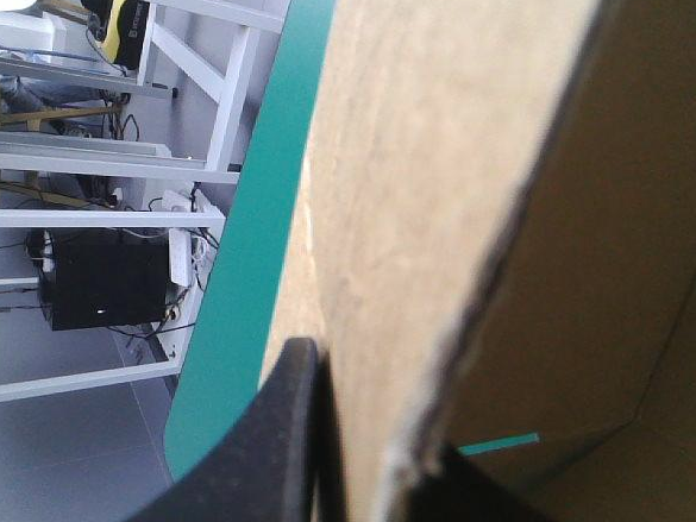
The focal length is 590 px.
nearest pick (point (217,521), point (151,174)) - point (217,521)
lens-to-point (42,277) distance - 2.21m
depth reading for point (150,288) - 2.36m
